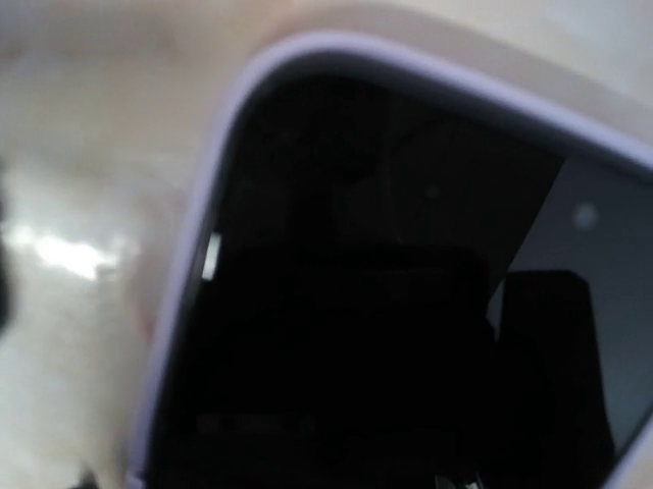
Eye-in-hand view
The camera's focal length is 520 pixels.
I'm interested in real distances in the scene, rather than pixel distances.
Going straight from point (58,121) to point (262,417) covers 5 cm.
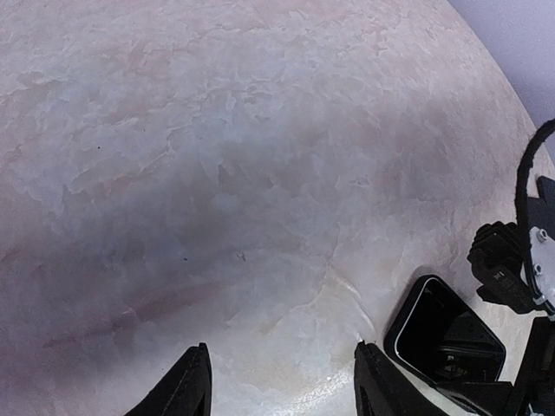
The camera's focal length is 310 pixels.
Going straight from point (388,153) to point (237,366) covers 21 cm.
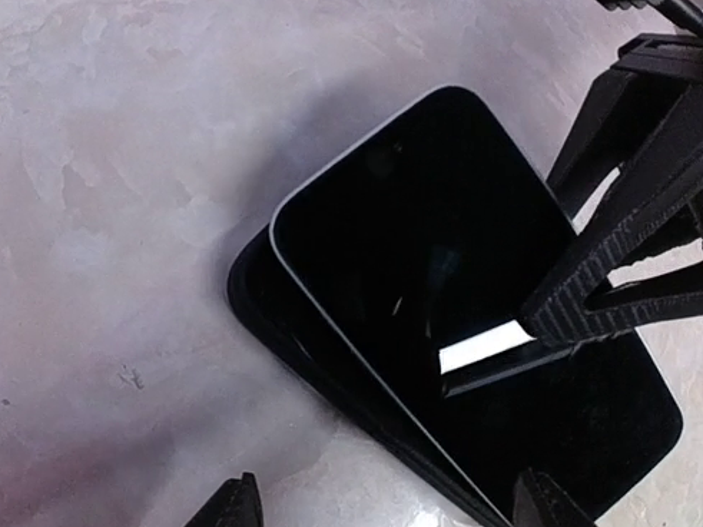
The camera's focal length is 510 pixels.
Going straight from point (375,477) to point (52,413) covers 9 cm.
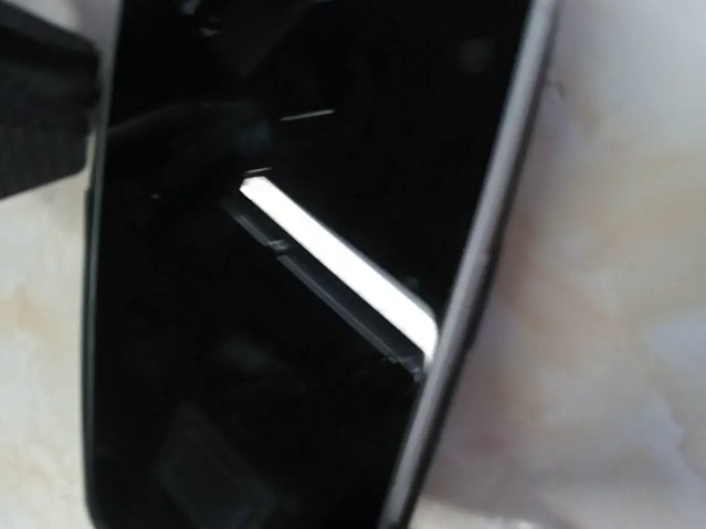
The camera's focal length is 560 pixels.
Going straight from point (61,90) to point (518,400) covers 11 cm.
